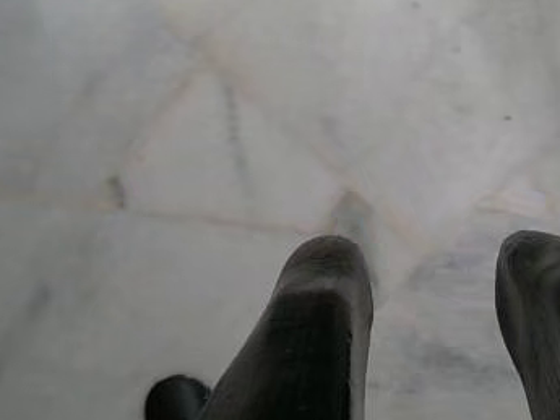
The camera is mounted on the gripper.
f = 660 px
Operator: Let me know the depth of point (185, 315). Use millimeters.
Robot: ~661 mm
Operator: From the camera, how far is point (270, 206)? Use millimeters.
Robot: ~670 mm
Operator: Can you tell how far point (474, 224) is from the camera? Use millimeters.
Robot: ~657 mm
